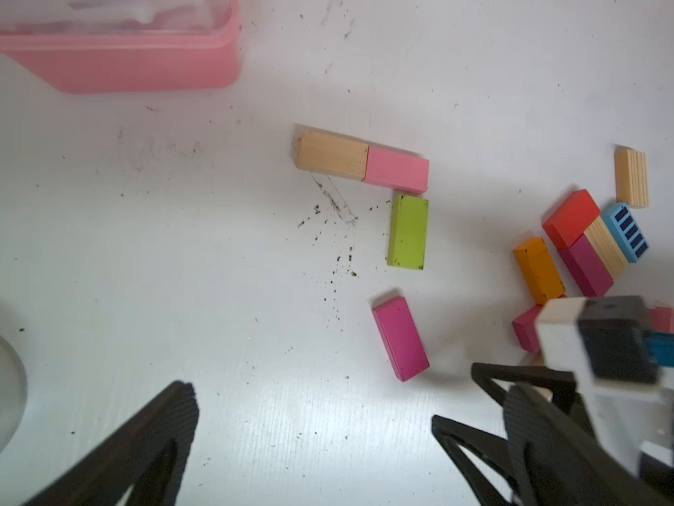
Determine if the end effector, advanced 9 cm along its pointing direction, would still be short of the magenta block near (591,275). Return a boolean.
True

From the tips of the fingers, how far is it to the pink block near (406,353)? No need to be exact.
19 cm.

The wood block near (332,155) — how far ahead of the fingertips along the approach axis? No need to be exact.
21 cm.

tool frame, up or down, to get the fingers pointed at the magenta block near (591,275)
Down.

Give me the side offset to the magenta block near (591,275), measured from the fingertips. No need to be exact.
Right: 24 cm.

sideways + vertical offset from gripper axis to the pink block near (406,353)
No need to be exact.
Right: 5 cm, then down: 13 cm.

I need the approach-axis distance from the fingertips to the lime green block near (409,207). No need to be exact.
20 cm.

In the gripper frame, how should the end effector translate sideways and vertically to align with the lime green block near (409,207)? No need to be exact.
Right: 5 cm, then down: 3 cm.

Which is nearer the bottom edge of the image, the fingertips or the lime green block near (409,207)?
The fingertips.

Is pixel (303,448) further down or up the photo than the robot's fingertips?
Down.

